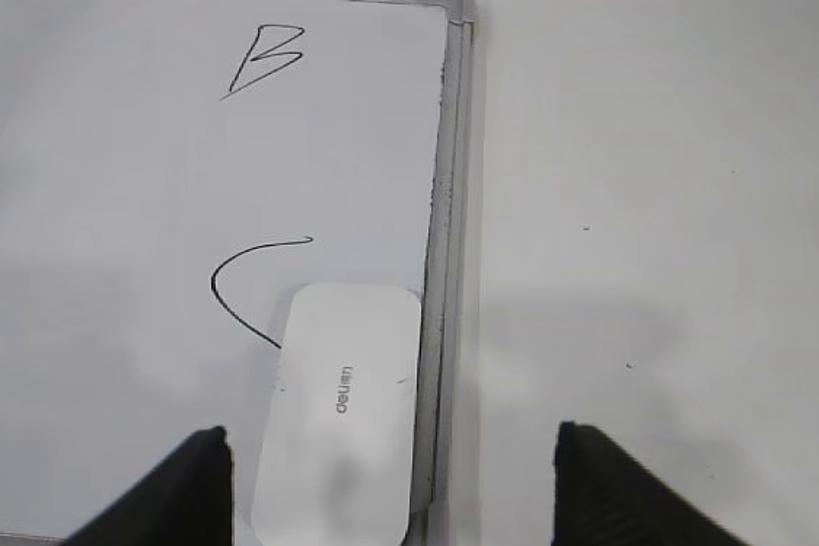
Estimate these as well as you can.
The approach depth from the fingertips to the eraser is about 15.1 cm.
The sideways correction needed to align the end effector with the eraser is 1.8 cm left.
